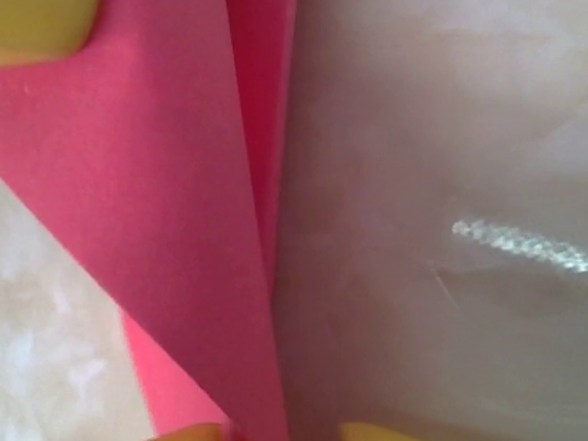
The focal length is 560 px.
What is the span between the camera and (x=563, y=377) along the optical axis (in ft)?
0.261

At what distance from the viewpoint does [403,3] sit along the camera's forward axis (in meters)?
0.097

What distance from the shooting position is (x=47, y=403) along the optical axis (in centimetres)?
14.7

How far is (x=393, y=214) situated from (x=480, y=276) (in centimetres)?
1.7

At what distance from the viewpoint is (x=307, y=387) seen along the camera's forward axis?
0.334 ft

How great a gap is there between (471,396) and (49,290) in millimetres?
113

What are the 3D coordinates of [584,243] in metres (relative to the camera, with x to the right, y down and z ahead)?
(0.041, 0.003, 0.079)

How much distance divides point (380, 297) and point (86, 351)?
0.083 metres

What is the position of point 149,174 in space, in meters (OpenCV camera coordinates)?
(-0.017, -0.005, 0.067)

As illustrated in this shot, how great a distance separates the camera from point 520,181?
3.33 inches

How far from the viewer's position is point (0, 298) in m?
0.162

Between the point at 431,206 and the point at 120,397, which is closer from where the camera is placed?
the point at 431,206

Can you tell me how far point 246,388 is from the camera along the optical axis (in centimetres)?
8.0

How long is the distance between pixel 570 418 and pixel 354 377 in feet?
0.111

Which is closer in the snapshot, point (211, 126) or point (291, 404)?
point (211, 126)

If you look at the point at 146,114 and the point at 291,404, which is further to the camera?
the point at 291,404

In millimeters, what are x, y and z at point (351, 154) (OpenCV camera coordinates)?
(10, -12, 100)

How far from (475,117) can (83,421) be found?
0.116 meters

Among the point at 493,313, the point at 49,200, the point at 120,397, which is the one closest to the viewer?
the point at 49,200

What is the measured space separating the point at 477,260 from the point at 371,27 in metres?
0.045

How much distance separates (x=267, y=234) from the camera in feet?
0.338

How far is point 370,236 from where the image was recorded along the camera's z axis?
0.319 ft

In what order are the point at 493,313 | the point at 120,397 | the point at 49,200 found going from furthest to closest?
1. the point at 120,397
2. the point at 493,313
3. the point at 49,200
